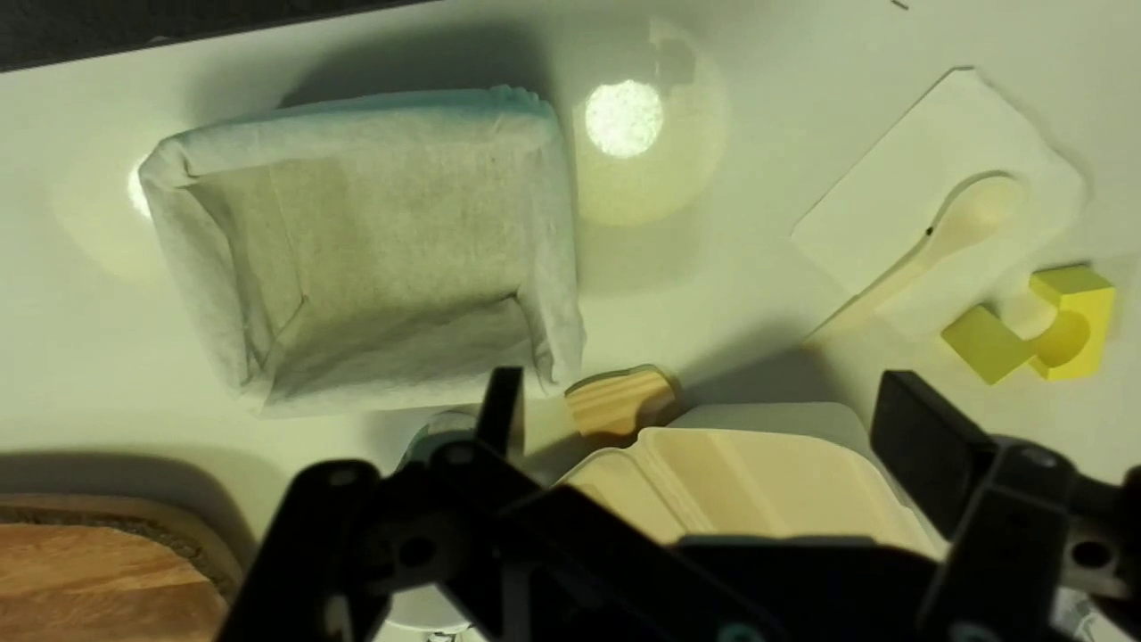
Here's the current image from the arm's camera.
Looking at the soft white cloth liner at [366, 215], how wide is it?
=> ~6.3 inches.
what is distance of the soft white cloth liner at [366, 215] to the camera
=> ~13.1 inches.
